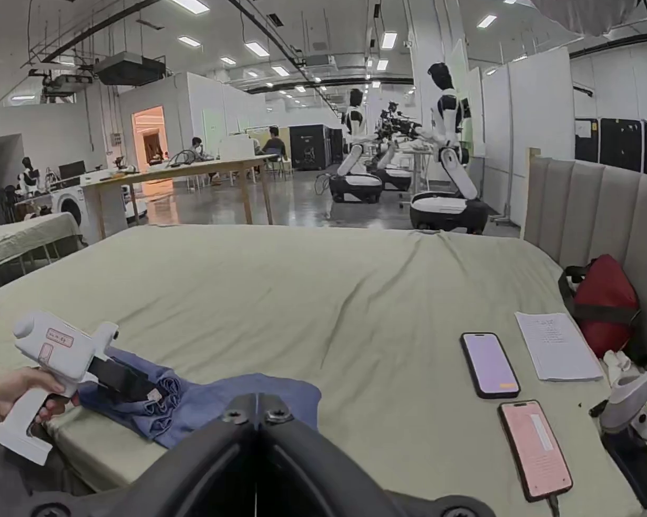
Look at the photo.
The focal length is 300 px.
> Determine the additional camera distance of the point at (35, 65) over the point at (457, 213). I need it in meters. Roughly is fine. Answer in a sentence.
I'd say 0.9 m.
